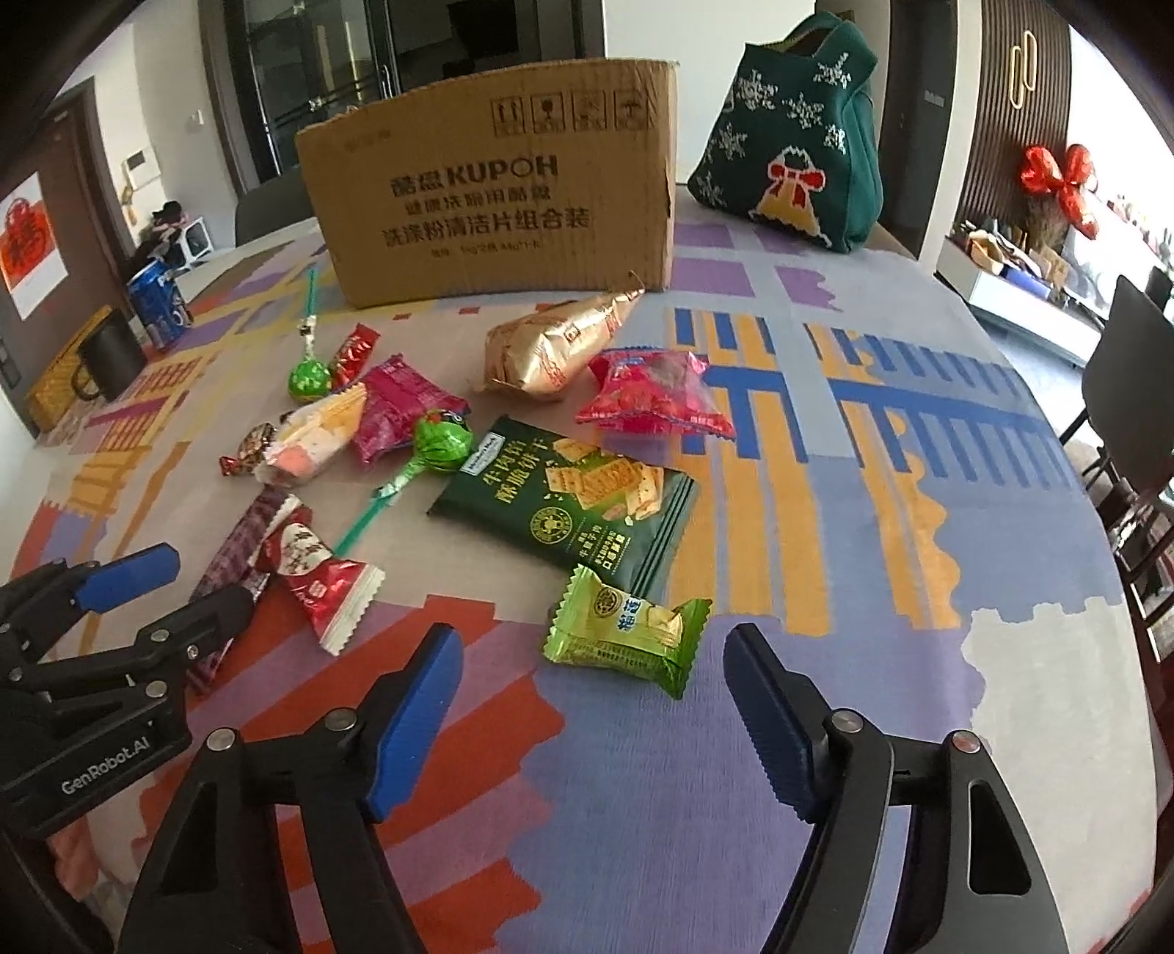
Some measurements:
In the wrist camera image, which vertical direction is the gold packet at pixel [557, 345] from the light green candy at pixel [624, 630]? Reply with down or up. up
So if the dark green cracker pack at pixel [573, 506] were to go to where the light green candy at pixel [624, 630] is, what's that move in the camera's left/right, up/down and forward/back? right: 15 millimetres, down: 35 millimetres, back: 31 millimetres
